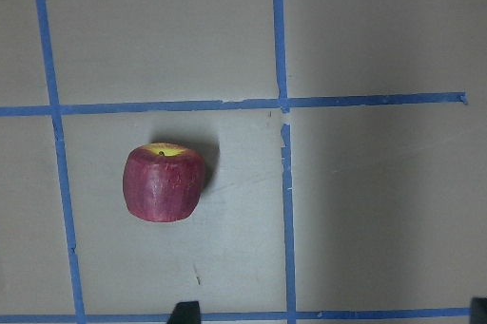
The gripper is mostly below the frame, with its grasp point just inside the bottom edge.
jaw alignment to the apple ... Left: 136 mm, then up: 6 mm
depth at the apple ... 400 mm
